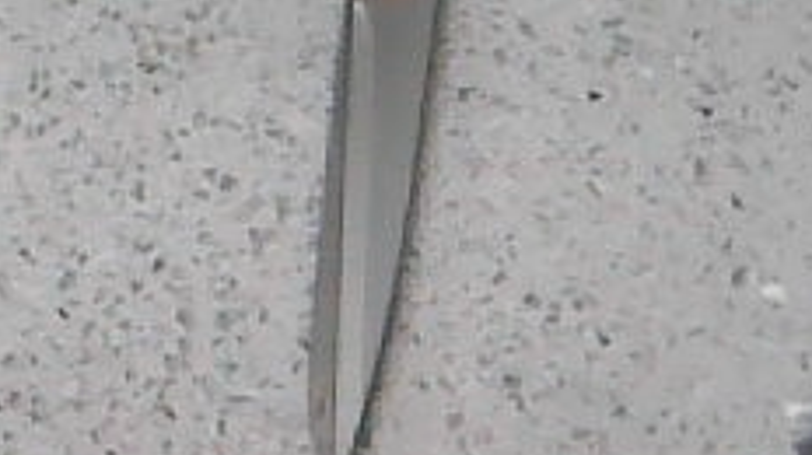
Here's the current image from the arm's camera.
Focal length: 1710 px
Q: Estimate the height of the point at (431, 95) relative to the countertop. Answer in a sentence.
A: Its height is 0.0 cm.
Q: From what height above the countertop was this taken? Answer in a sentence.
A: It's 23.3 cm up.
